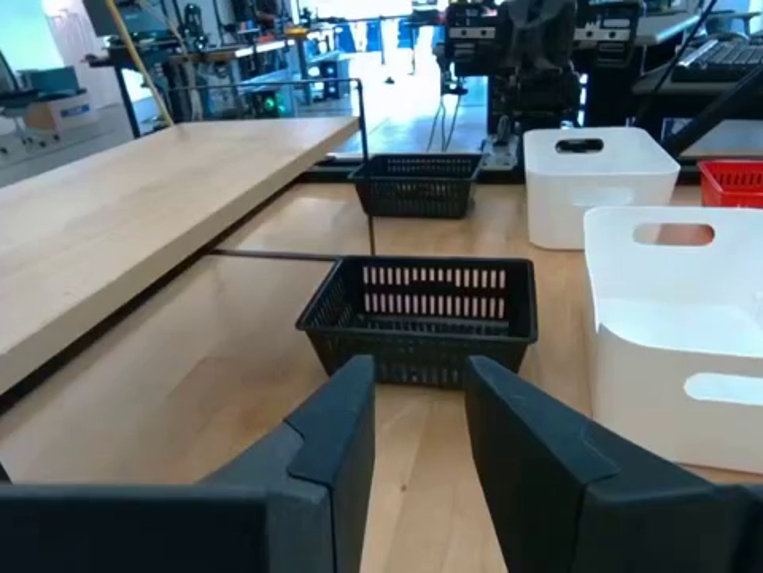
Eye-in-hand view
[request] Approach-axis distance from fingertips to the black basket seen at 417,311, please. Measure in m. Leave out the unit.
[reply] 0.309
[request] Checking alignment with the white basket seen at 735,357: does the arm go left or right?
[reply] right
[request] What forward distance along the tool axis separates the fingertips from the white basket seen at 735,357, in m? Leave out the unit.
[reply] 0.117
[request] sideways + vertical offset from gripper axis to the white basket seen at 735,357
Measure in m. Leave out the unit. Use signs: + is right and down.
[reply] [0.159, 0.055]
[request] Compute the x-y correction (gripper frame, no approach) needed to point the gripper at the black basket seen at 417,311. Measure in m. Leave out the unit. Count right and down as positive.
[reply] [0.026, 0.110]
